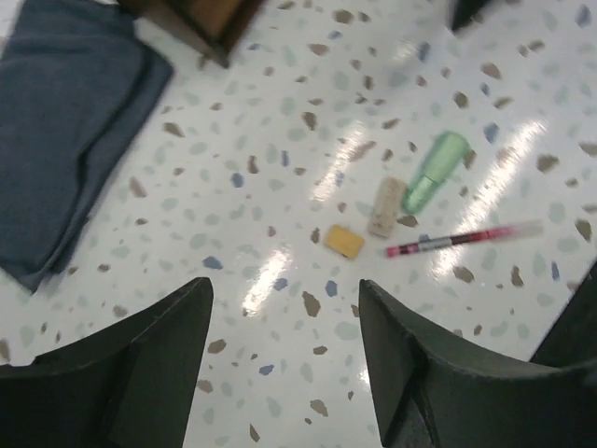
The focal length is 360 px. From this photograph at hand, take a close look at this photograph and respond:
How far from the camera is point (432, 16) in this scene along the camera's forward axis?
35.5 centimetres

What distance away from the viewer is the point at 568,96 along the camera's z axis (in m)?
0.34

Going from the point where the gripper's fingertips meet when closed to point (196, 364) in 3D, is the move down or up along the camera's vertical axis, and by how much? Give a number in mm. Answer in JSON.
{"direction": "down", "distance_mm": 24}

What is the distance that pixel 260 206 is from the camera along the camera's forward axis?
1.217 feet

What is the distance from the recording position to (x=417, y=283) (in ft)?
1.14

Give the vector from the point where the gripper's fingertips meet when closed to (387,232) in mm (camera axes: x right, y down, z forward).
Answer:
(86, -19, 194)

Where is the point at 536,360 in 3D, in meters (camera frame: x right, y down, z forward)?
(0.212, 0.122, 0.328)

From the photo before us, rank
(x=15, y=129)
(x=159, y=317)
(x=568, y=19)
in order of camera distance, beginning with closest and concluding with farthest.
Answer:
(x=159, y=317)
(x=568, y=19)
(x=15, y=129)

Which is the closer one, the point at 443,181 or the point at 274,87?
the point at 443,181

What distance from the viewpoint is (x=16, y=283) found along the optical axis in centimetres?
40.6

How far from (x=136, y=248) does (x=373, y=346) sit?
0.34 m

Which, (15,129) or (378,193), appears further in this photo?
(15,129)

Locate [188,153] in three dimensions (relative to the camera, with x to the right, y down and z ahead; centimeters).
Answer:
(-12.2, -7.8, 38.4)

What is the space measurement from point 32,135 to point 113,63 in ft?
0.40

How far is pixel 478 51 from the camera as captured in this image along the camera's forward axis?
347mm

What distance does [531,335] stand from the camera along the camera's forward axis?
0.33 meters

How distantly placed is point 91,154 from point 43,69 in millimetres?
114

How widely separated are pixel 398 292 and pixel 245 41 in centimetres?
30.1

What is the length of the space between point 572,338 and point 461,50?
0.29 metres

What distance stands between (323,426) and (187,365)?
0.940 feet

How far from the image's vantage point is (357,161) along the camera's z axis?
1.179 ft

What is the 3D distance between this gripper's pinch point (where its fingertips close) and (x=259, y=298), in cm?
22.7

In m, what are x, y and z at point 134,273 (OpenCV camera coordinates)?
(-0.181, 0.049, 0.387)

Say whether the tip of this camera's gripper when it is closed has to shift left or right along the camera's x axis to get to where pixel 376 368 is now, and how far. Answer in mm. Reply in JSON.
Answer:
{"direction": "right", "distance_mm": 31}

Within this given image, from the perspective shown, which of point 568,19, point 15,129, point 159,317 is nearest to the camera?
point 159,317

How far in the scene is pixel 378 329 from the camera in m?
0.11
